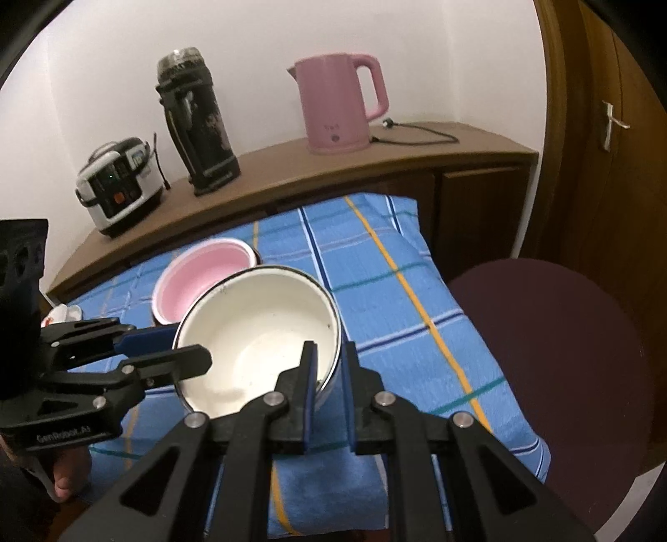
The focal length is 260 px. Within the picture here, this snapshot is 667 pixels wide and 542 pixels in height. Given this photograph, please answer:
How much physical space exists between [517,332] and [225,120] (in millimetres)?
903

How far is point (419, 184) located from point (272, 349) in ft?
1.478

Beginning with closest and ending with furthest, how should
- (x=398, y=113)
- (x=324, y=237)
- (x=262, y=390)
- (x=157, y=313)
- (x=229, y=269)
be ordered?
(x=262, y=390)
(x=157, y=313)
(x=229, y=269)
(x=324, y=237)
(x=398, y=113)

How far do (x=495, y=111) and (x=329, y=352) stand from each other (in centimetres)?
86.8

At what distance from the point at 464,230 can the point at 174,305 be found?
0.617 m

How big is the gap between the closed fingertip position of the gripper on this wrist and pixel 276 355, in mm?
56

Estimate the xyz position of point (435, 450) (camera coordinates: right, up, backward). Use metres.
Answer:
(0.035, -0.054, -0.064)

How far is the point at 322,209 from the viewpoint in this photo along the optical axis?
16.16 inches

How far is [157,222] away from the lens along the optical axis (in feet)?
1.409

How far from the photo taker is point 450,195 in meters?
0.479

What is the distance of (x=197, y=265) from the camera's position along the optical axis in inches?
10.35

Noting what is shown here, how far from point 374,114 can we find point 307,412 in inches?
23.04

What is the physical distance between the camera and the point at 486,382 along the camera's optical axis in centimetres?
16.6

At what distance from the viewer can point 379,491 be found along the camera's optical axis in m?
0.127

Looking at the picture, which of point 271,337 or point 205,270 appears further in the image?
point 205,270

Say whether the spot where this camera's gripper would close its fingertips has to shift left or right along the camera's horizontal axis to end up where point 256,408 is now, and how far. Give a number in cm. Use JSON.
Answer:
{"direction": "left", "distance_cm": 2.4}

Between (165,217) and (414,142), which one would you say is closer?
(165,217)

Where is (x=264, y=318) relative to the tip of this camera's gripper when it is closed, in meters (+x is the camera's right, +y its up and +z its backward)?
(-0.046, 0.012, -0.051)

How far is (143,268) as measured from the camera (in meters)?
0.389

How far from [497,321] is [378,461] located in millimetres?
330

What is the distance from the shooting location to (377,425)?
7.0cm

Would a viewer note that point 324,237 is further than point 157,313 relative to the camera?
Yes

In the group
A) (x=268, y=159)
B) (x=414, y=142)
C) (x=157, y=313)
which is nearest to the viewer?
(x=157, y=313)

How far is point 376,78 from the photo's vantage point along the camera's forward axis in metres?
0.404

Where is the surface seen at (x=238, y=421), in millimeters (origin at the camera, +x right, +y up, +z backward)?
(-27, -41, -66)

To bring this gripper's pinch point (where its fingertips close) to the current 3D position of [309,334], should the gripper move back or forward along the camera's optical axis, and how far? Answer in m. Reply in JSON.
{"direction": "forward", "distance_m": 0.036}

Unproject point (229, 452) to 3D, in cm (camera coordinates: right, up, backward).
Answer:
(-2.6, -4.5, -5.3)
